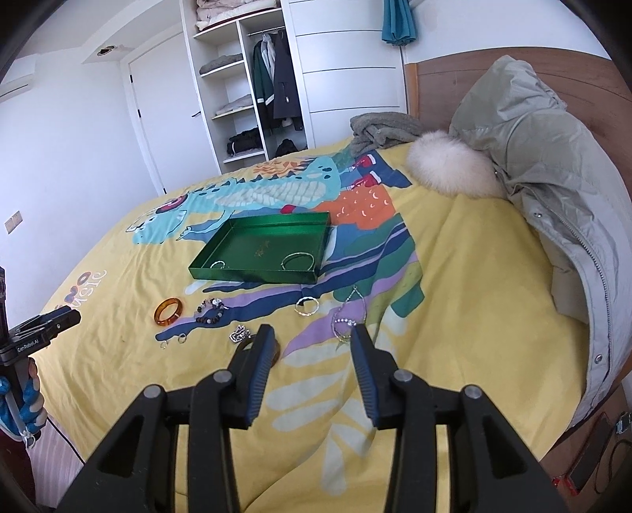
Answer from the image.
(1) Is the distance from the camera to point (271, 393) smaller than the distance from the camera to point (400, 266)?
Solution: Yes
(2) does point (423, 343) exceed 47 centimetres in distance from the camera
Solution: No
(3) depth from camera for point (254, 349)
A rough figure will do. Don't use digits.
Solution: Nine centimetres
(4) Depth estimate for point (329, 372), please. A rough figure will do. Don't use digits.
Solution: Thirty-one centimetres
